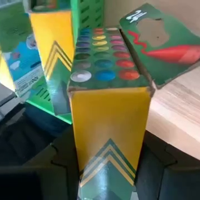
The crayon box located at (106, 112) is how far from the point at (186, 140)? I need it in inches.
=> 7.2 inches
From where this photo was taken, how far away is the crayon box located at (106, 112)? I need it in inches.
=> 2.5 inches
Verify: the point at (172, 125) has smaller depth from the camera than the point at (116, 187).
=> no
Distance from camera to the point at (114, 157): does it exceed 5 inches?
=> no
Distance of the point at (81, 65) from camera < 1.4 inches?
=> no
